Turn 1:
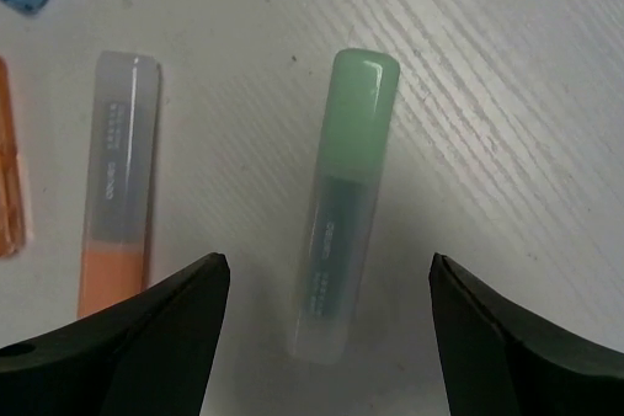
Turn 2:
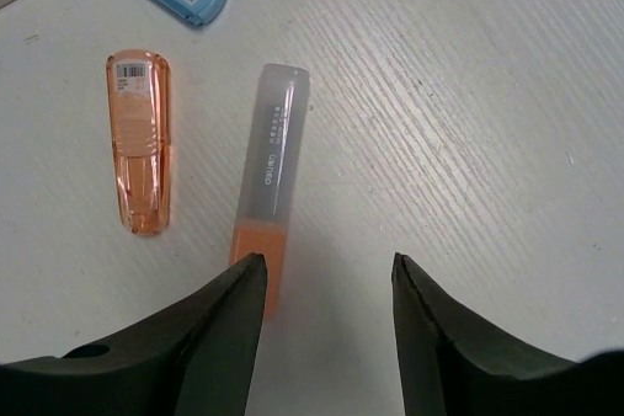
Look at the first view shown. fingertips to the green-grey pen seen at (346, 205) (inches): 1.3
